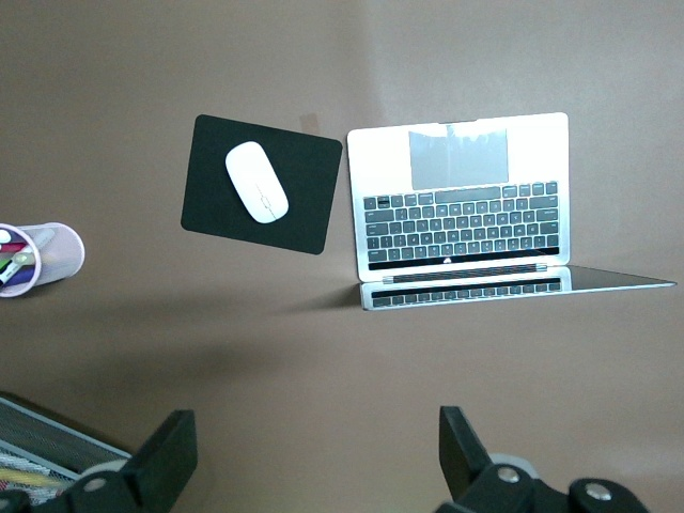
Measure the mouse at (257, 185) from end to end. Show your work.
Real size ~ 11.1 cm
Opposite edges: (238, 145), (275, 220)
Size in the image = sqrt((275 - 238)**2 + (220 - 145)**2) = 84 px
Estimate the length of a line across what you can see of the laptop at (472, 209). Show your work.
Real size ~ 30.2 cm
Opposite edges: (353, 220), (568, 202)
Size in the image = sqrt((568 - 353)**2 + (220 - 202)**2) = 216 px
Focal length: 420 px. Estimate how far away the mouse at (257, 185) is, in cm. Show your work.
Depth = focal length * real size / size in the image = 420 * 11.1 / 84 = 55.5 cm
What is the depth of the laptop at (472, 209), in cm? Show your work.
Depth = focal length * real size / size in the image = 420 * 30.2 / 216 = 58.7 cm
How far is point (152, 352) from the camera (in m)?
0.609
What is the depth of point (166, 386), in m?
0.616
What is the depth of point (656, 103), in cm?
56.2
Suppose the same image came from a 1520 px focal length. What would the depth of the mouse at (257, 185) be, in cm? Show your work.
Depth = focal length * real size / size in the image = 1520 * 11.1 / 84 = 200.9 cm
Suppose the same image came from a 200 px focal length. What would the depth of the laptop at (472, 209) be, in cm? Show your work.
Depth = focal length * real size / size in the image = 200 * 30.2 / 216 = 28.0 cm
